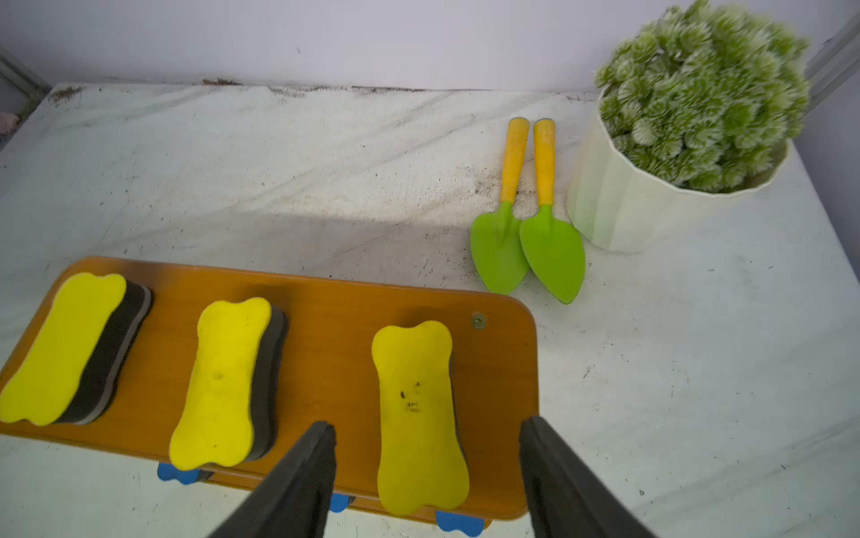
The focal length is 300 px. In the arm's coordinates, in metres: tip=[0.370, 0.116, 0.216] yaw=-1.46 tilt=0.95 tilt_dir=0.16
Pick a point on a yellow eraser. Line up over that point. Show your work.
Yellow eraser: at (422, 477)
Spot straight below the gripper: (432, 434)
Error right in the image ≈ -0.004 m
Error up in the image ≈ -0.015 m
Image right, in the arm's axes = (cos(yaw), sin(yaw)) = (cos(-1.46), sin(-1.46)) = (0.111, -0.994)
Image up, in the arm's axes = (-sin(yaw), cos(yaw)) = (0.994, 0.111)
Move = error right × image right + error up × image up = -0.004 × (0.111, -0.994) + (-0.015) × (0.994, 0.111) = (-0.015, 0.002) m
New position = tip + move = (0.370, 0.116) + (-0.015, 0.002) = (0.355, 0.118) m
Length of the move = √((-0.015)² + 0.002²) = 0.015 m
Lined up before moving (within 0.02 m)? 0.015 < 0.02, so yes
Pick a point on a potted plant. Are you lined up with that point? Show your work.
Potted plant: at (706, 84)
Spot straight below the gripper: (432, 434)
Error right in the image ≈ 0.182 m
Error up in the image ≈ 0.192 m
Image right, in the arm's axes = (cos(yaw), sin(yaw)) = (cos(-1.46), sin(-1.46)) = (0.111, -0.994)
Image up, in the arm's axes = (-sin(yaw), cos(yaw)) = (0.994, 0.111)
Move = error right × image right + error up × image up = 0.182 × (0.111, -0.994) + 0.192 × (0.994, 0.111) = (0.211, -0.160) m
New position = tip + move = (0.370, 0.116) + (0.211, -0.160) = (0.581, -0.044) m
Length of the move = √(0.211² + (-0.160)²) = 0.265 m
Lined up (within 0.02 m)? 0.265 ≥ 0.02, so no
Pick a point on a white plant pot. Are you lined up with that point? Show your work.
White plant pot: at (625, 208)
Spot straight below the gripper: (432, 434)
Error right in the image ≈ 0.161 m
Error up in the image ≈ 0.159 m
Image right, in the arm's axes = (cos(yaw), sin(yaw)) = (cos(-1.46), sin(-1.46)) = (0.111, -0.994)
Image up, in the arm's axes = (-sin(yaw), cos(yaw)) = (0.994, 0.111)
Move = error right × image right + error up × image up = 0.161 × (0.111, -0.994) + 0.159 × (0.994, 0.111) = (0.176, -0.142) m
New position = tip + move = (0.370, 0.116) + (0.176, -0.142) = (0.546, -0.026) m
Length of the move = √(0.176² + (-0.142)²) = 0.226 m
Lined up (within 0.02 m)? 0.226 ≥ 0.02, so no
